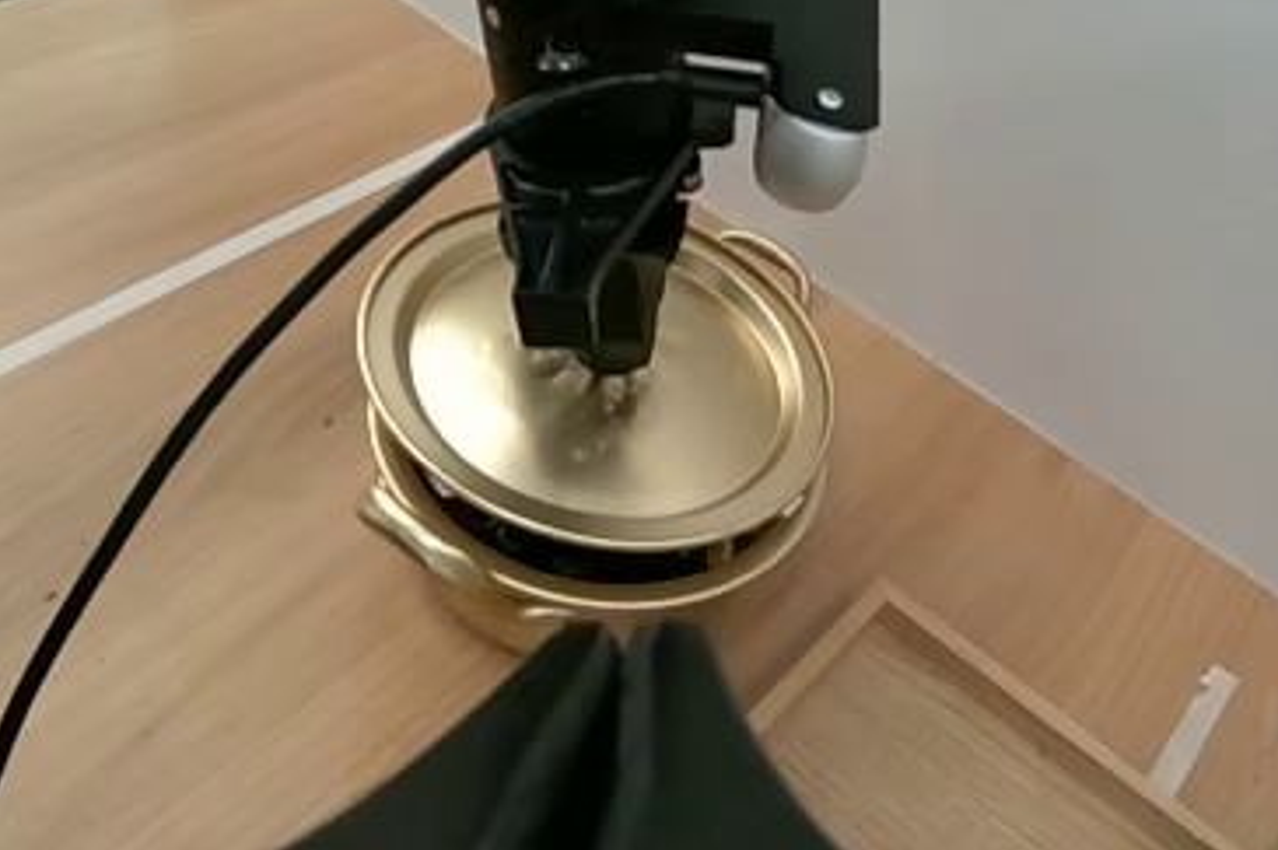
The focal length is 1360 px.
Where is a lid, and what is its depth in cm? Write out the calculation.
Location: (681, 452)
Edges: (363, 355), (832, 411)
Apparent size = √((832 − 363)² + (411 − 355)²) = 472 px
Real size ≈ 16.6 cm
Distance from the camera = focal length × real size ÷ apparent size = 1360 × 16.6 ÷ 472 = 47.8 cm
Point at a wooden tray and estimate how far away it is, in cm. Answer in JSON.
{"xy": [975, 802], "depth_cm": 48.3}
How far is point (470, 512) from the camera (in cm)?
42.8
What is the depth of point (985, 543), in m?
0.586
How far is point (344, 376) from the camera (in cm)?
57.0
